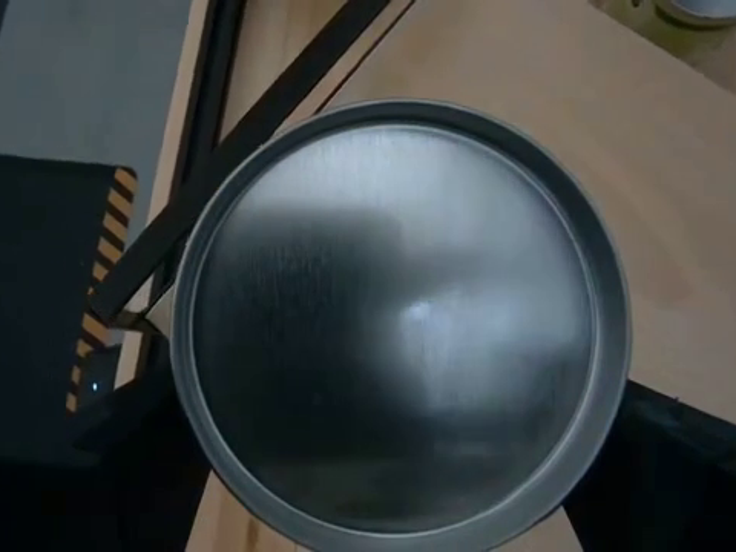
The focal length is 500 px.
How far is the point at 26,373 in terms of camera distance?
113.5 cm

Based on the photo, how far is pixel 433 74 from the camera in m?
0.190

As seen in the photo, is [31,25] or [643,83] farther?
[31,25]

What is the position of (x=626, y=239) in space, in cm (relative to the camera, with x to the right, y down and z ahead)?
(9.0, -1.3, 17.7)

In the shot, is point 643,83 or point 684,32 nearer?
point 643,83

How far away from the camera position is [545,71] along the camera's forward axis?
189 millimetres

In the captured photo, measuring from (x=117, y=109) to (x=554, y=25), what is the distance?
1.338 m

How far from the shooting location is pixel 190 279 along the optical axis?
2.91 inches

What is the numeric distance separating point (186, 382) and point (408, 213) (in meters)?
0.042

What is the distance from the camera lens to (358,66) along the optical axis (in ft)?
0.623

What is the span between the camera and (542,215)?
0.078 m

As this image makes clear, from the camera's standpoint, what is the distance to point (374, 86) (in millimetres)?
189

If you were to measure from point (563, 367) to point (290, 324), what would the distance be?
1.64 inches

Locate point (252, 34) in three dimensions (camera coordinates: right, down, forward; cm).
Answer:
(-8.4, -17.4, 35.4)

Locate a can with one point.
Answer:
(692, 28)

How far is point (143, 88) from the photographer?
1270mm

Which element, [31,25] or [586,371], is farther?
[31,25]

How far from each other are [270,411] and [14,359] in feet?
4.505
